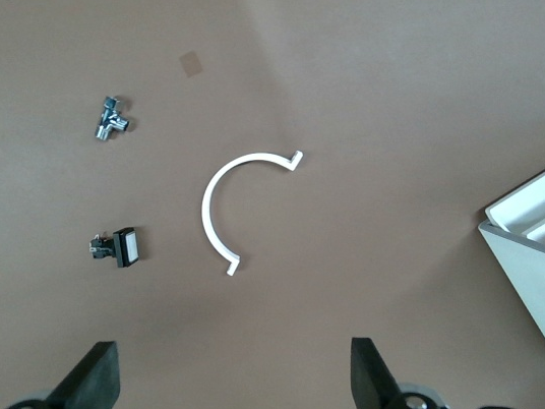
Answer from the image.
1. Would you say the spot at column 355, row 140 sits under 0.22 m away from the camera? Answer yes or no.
no
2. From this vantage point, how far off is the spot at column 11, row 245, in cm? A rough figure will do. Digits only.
56
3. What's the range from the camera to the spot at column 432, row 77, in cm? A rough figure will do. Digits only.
54
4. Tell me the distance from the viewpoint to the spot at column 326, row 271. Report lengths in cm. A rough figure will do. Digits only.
58
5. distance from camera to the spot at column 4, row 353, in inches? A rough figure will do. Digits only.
23
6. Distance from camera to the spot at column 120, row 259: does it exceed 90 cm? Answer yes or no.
no
